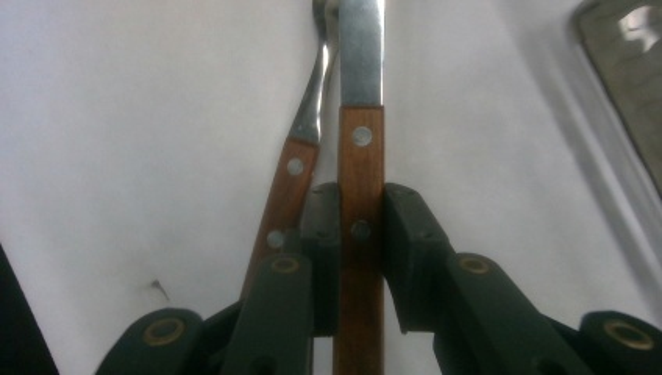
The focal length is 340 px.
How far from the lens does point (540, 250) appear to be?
0.446 feet

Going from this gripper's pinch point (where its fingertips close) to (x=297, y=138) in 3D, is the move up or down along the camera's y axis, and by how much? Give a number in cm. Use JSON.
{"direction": "up", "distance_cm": 2.5}

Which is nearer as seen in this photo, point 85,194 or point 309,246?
point 309,246

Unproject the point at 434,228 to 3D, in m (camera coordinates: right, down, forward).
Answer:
(0.023, 0.009, 0.073)

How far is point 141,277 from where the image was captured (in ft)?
0.426

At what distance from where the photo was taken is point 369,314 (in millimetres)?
86

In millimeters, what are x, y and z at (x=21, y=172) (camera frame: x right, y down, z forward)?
(-119, -6, 129)

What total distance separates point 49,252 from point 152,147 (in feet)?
0.182

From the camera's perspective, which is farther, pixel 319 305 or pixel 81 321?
pixel 81 321

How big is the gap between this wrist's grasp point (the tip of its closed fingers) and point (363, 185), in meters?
0.026

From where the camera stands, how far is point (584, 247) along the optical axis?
13.6 centimetres

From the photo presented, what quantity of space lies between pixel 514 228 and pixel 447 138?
45 mm

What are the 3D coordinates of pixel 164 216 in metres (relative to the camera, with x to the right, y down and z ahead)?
(-0.064, 0.011, 0.131)

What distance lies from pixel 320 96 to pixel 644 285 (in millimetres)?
151

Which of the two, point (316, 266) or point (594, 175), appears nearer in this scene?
point (316, 266)

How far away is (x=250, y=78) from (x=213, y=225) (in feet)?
0.196

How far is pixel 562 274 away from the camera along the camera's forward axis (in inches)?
5.34

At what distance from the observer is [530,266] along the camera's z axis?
0.444ft

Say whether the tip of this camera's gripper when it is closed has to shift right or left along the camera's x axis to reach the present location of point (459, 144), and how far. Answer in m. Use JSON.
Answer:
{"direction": "right", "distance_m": 0.043}

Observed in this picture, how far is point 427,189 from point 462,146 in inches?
0.91

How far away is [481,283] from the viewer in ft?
0.202

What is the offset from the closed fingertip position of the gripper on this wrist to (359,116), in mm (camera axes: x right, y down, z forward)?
(-1, -25, -25)

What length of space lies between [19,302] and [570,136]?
225 millimetres

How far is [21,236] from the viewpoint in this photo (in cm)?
12.8

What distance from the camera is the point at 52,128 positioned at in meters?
0.130
